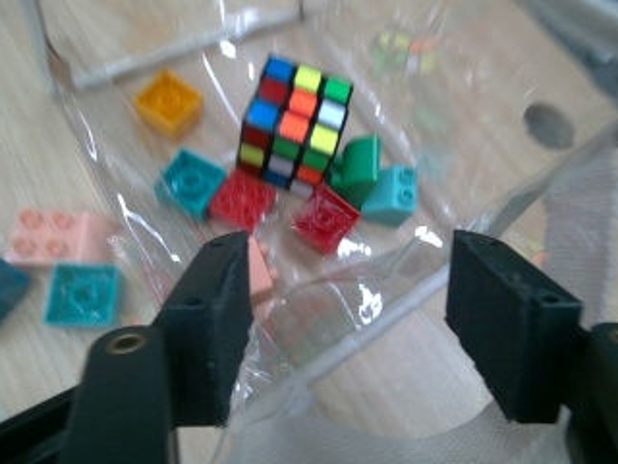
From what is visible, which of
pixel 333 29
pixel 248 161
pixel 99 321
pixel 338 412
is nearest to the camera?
pixel 99 321

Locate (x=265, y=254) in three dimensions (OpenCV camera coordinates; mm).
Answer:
(-27, 14, 266)

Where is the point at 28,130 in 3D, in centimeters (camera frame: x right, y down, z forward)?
(-17.8, -6.4, 26.6)

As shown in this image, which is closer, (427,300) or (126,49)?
(427,300)

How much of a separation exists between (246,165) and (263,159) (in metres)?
0.016

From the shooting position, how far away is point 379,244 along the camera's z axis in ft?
0.934

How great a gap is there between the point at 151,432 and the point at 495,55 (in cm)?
42.0

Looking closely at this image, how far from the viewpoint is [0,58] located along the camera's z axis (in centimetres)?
28.1

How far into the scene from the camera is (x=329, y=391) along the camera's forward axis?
0.801ft

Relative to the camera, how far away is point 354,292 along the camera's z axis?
0.881ft

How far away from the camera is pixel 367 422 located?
24.2cm

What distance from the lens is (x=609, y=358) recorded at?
60 mm

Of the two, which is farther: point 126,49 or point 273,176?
point 126,49

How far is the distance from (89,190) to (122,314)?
81 millimetres

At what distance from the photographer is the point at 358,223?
0.942 feet

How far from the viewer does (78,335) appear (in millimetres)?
230

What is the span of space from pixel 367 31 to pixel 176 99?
0.589ft

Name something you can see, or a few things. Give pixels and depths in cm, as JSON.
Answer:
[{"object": "orange brick", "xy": [168, 99], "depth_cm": 27.2}, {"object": "green brick", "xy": [356, 161], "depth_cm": 25.6}, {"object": "light teal brick", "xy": [84, 294], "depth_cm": 22.0}, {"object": "pink brick", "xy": [51, 234], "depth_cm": 22.7}, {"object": "multicoloured puzzle cube", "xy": [296, 120], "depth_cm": 23.9}]
